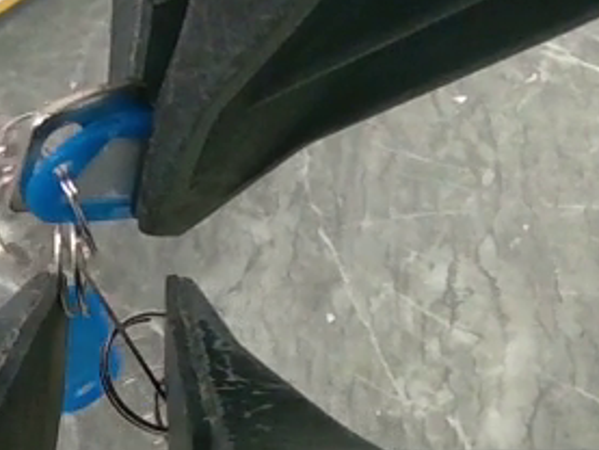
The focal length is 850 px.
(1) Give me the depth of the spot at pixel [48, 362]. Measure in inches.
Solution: I'd say 5.1 in.
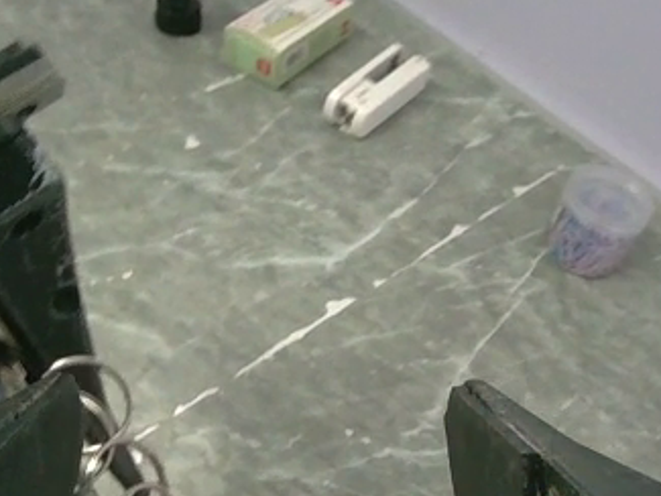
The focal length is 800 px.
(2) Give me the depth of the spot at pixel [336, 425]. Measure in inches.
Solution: I'd say 18.1 in.
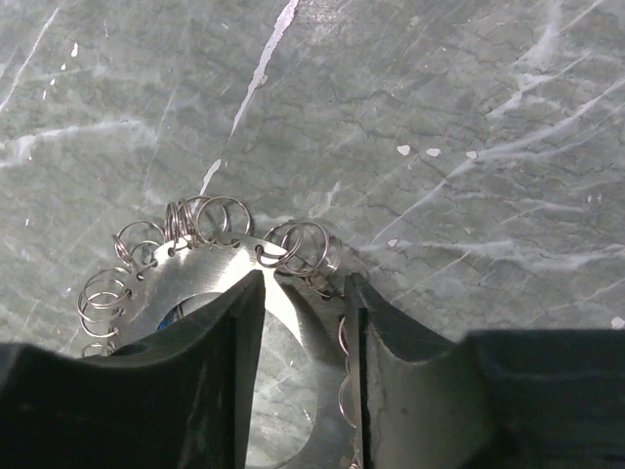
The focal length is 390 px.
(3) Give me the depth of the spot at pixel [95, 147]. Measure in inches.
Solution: I'd say 7.6 in.
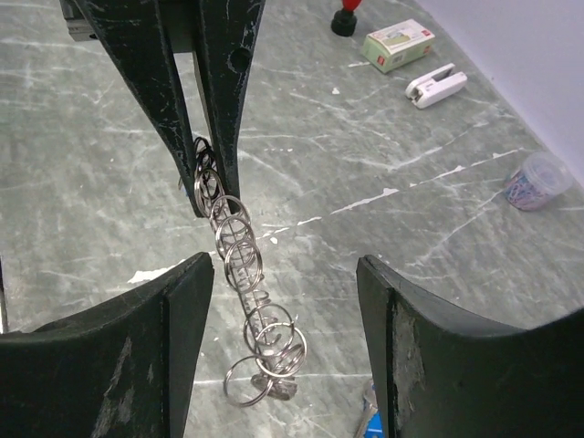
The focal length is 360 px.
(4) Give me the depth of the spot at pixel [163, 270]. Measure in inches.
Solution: I'd say 14.2 in.
